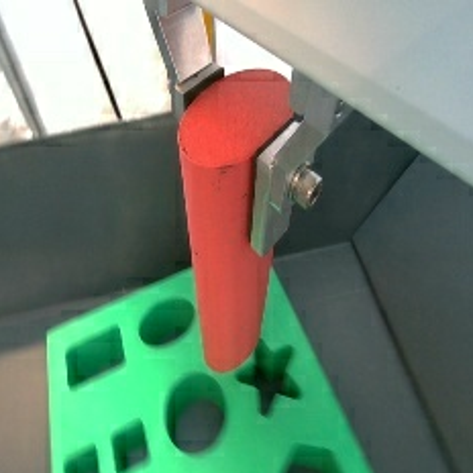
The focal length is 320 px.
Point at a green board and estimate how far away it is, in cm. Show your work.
Pixel: (129, 376)
Endpoints: (49, 396), (333, 396)
Apparent size = 333 - 49 = 284 px
Real size: about 24.6 cm
Depth = focal length * real size / apparent size = 320 * 24.6 / 284 = 27.7 cm
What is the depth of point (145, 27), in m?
0.356
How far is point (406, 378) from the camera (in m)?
0.323
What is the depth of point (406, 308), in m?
0.336
